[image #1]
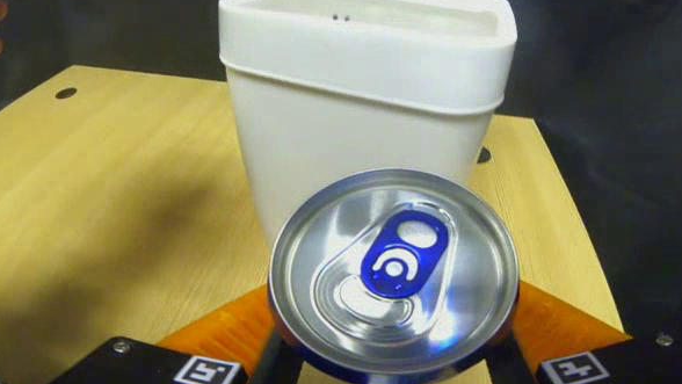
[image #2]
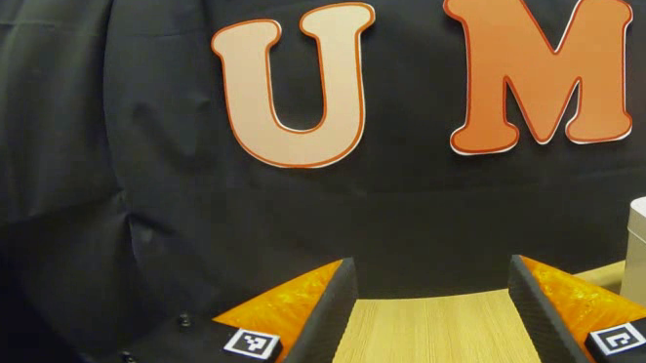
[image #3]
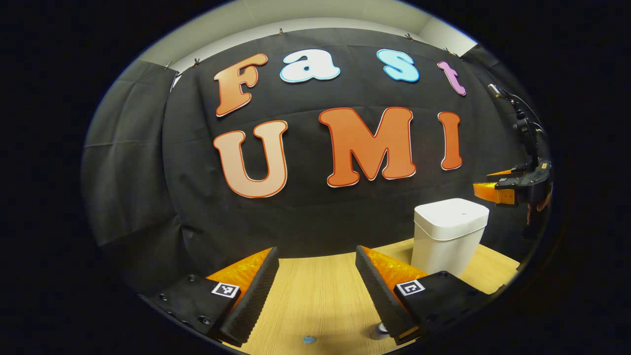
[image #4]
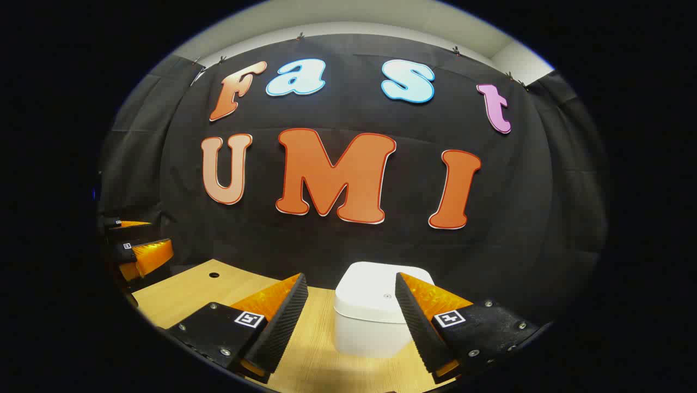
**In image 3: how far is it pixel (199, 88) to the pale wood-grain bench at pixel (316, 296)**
roughly 114.3 cm

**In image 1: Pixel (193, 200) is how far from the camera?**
roughly 44.2 cm

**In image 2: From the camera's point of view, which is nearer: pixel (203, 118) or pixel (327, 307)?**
pixel (327, 307)

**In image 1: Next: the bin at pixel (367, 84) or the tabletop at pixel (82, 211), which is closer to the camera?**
the bin

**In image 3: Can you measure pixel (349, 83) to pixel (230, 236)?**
roughly 88.1 cm

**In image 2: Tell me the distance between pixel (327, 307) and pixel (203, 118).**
roughly 27.3 cm

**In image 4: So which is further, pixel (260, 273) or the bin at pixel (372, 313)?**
pixel (260, 273)

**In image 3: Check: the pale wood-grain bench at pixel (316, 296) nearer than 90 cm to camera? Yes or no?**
yes

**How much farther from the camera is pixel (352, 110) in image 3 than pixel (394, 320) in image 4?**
26.6 cm

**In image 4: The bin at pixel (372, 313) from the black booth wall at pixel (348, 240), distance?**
roughly 34.0 cm

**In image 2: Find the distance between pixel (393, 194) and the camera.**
roughly 29.5 cm

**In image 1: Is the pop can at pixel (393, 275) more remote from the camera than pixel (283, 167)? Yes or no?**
no

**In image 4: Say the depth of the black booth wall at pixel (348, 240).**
roughly 57.1 cm

